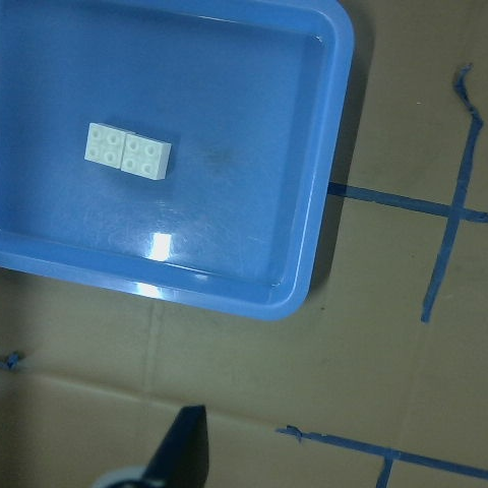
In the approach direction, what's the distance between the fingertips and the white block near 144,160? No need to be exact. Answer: 0.26 m
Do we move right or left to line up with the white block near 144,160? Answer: Left
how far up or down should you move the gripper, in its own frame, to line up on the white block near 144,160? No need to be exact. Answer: Up by 0.10 m
